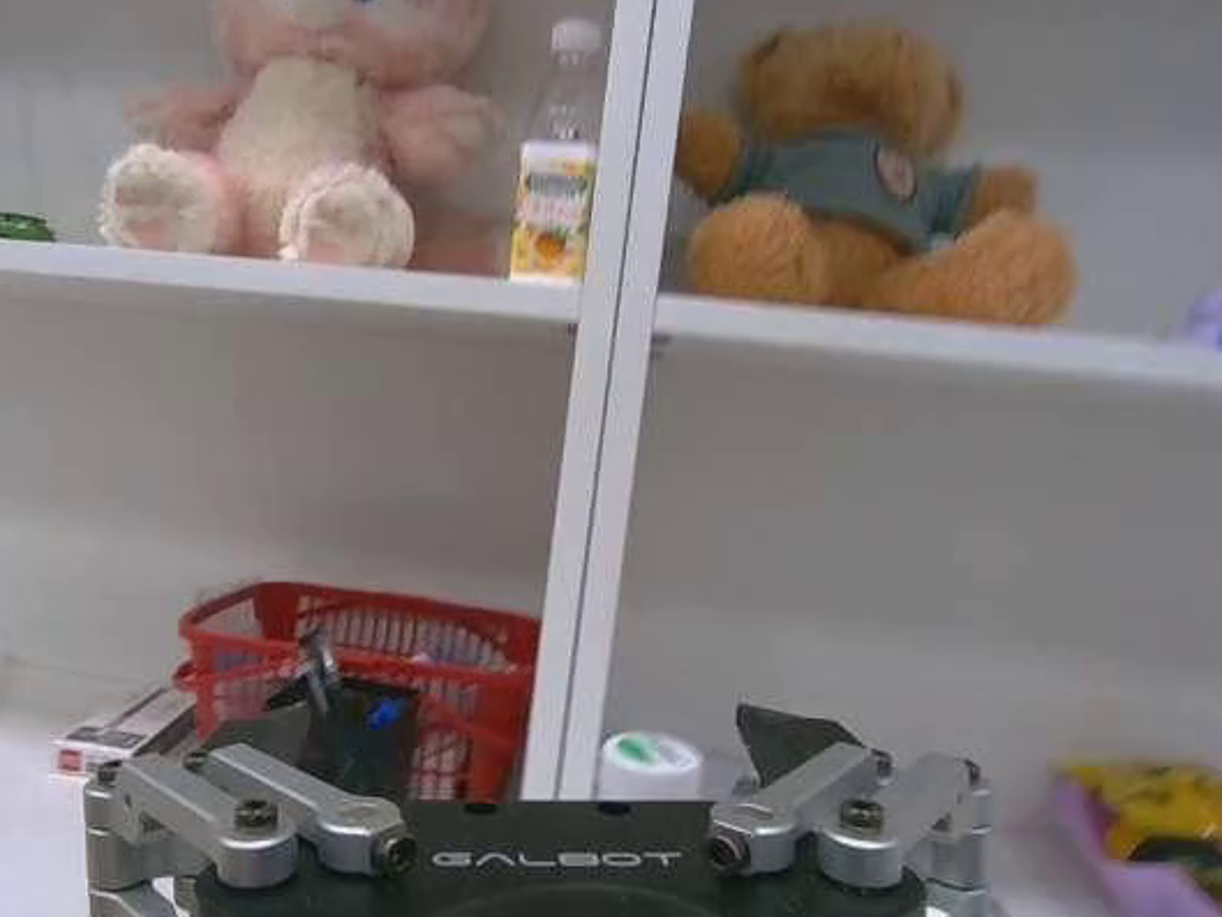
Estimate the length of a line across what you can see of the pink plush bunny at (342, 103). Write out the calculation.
True size ≈ 21.3 cm
Edges: (183, 92), (494, 115)
Size in the image = √((494 − 183)² + (115 − 92)²) = 312 px
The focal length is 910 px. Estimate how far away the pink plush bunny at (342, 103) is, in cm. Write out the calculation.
Distance = focal length × true size ÷ size in the image = 910 × 21.3 ÷ 312 = 62.1 cm
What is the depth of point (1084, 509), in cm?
65.8
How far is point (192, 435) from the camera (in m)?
0.768
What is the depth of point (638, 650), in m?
0.727
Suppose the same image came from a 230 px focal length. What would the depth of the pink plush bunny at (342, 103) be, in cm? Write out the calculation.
Distance = focal length × true size ÷ size in the image = 230 × 21.3 ÷ 312 = 15.7 cm
